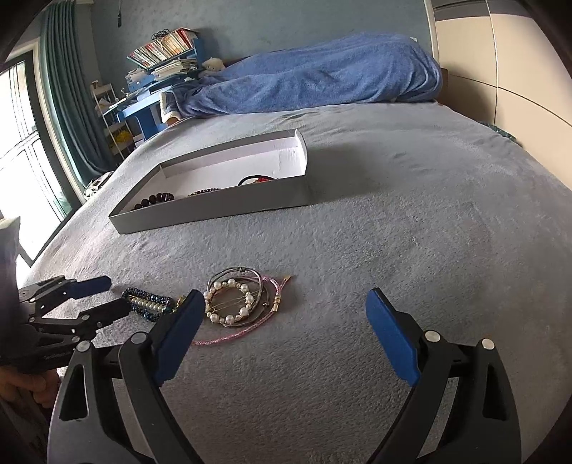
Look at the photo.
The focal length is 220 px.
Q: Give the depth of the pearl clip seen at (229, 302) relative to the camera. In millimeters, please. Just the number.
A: 162
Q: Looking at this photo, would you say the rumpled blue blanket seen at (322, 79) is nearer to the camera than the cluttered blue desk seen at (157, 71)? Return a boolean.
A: true
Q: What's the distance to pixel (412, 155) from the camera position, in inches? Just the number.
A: 12.0
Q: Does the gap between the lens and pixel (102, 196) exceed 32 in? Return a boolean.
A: false
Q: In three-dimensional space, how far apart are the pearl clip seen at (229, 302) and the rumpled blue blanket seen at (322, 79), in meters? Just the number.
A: 0.989
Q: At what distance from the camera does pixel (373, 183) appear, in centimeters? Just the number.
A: 25.6
